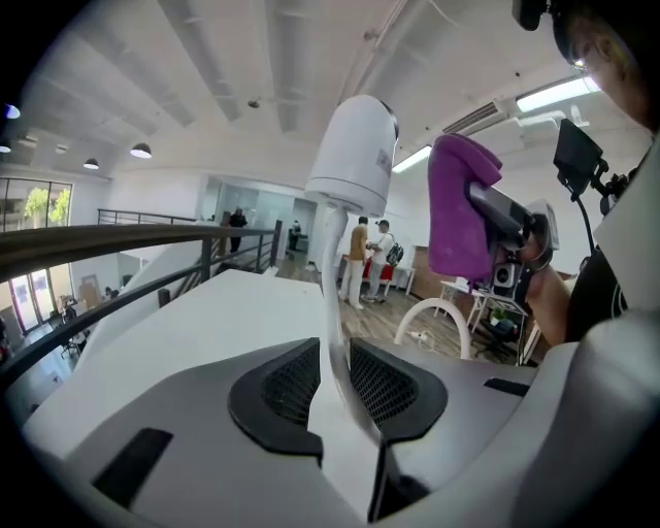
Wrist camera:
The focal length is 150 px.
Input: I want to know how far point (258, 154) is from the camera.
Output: ~342 cm.
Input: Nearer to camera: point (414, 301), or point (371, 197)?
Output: Point (371, 197).
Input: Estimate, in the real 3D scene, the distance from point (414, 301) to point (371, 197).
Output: ~420 cm.
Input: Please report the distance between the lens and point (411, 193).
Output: ~438 cm.
